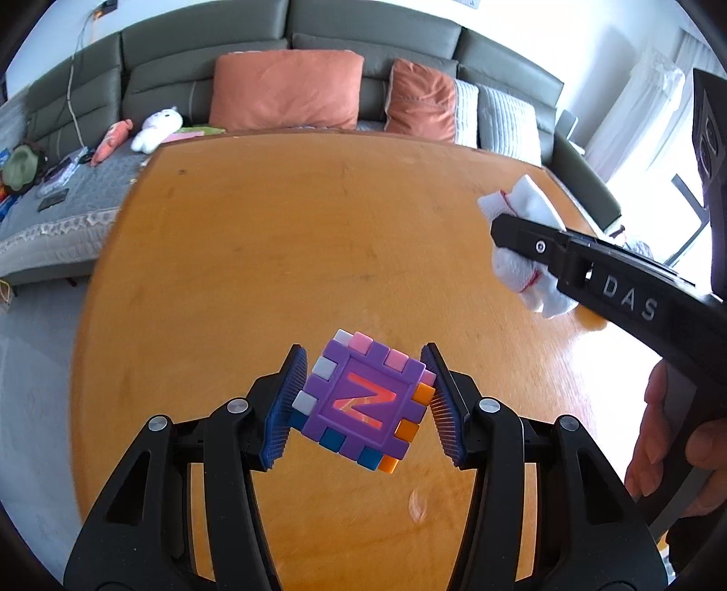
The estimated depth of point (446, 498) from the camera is 14.7 centimeters.
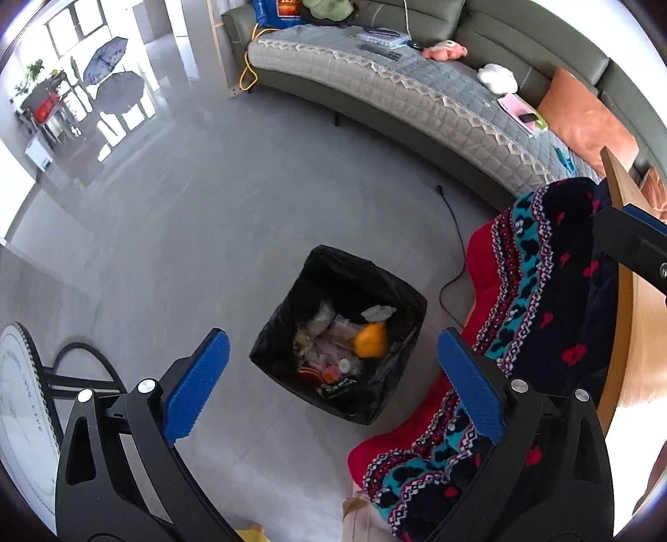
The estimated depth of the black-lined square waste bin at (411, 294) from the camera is 58.2 centimeters.
